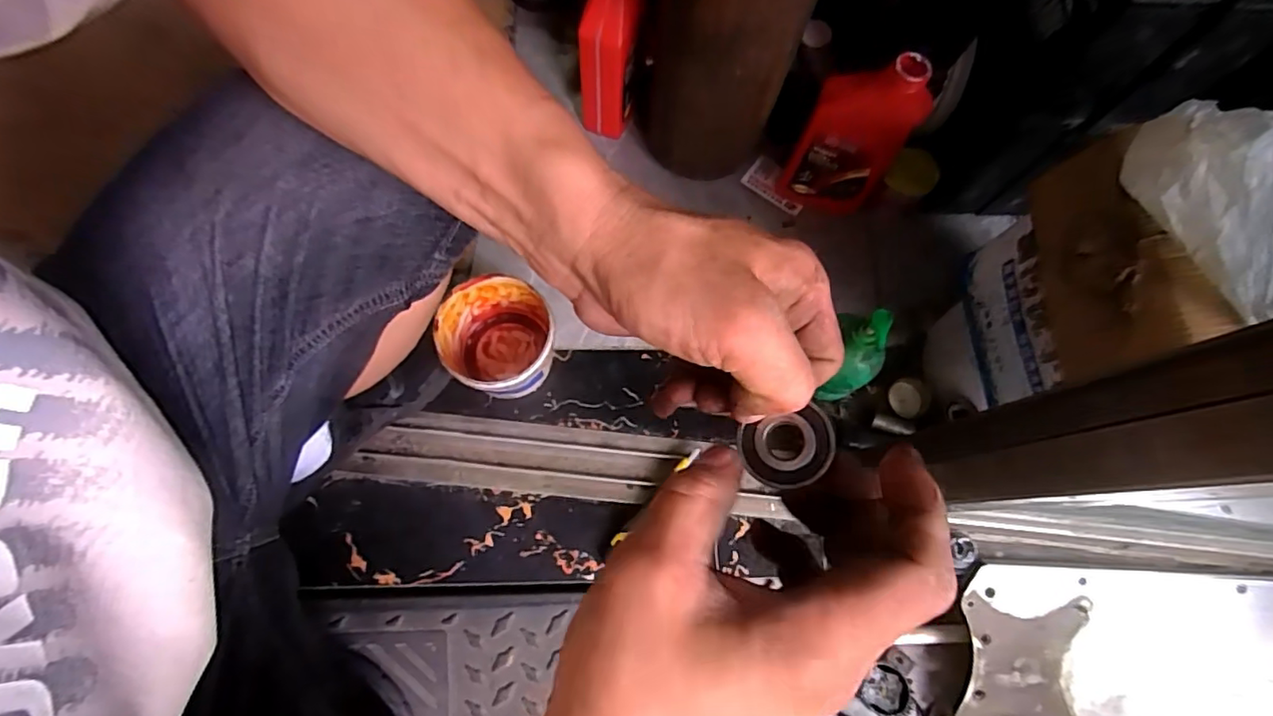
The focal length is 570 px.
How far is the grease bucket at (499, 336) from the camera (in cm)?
63.3
